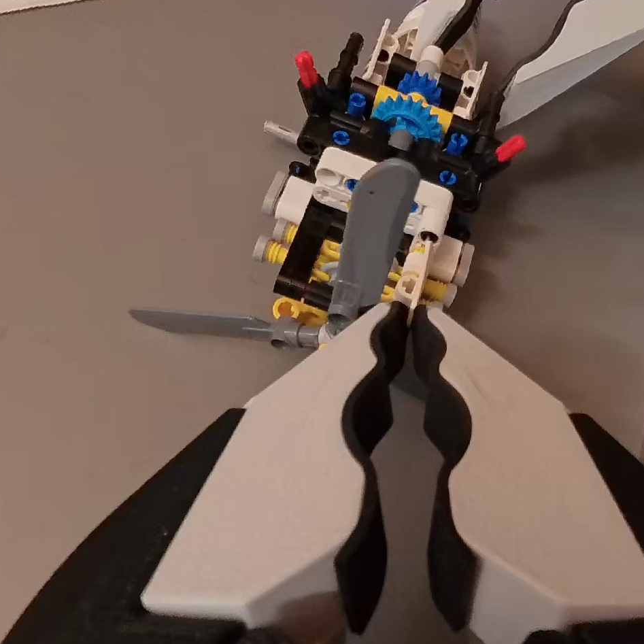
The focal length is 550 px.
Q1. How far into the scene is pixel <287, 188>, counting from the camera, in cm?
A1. 16.4

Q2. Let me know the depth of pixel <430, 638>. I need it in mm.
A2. 146

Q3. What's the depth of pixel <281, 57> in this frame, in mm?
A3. 261

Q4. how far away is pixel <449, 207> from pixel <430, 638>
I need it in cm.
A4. 12.2

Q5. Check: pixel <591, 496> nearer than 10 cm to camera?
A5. yes

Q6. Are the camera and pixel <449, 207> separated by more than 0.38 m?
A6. no

